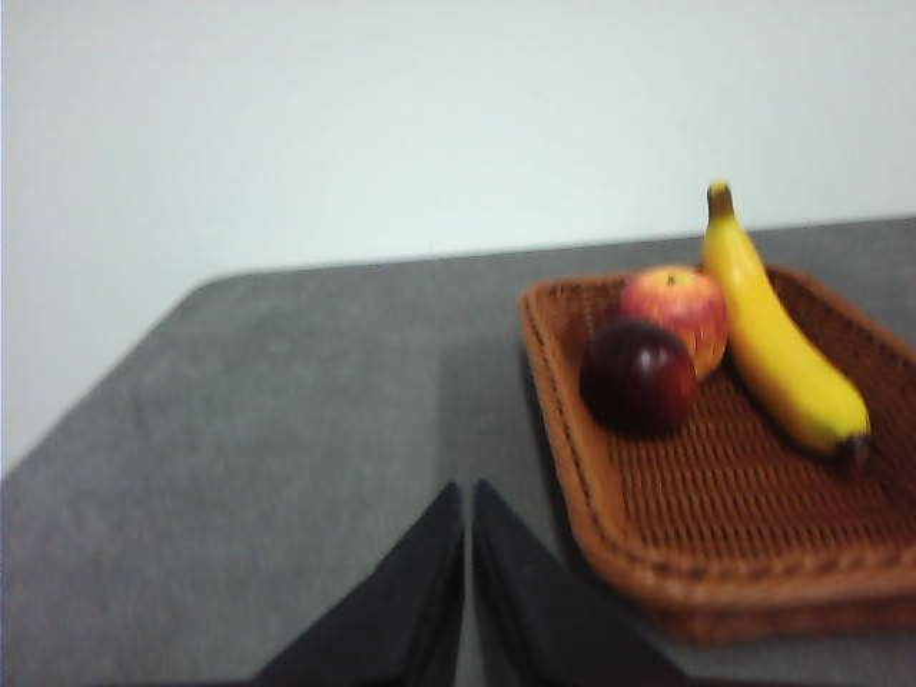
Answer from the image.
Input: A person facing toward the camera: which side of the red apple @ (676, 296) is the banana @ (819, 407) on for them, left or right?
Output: Left.
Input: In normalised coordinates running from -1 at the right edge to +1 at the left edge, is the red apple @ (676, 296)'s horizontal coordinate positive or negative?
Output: Negative.
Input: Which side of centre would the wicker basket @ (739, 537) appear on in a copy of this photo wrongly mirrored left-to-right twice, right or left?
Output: Right.
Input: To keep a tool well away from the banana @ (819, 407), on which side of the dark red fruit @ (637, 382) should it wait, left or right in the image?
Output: Left.
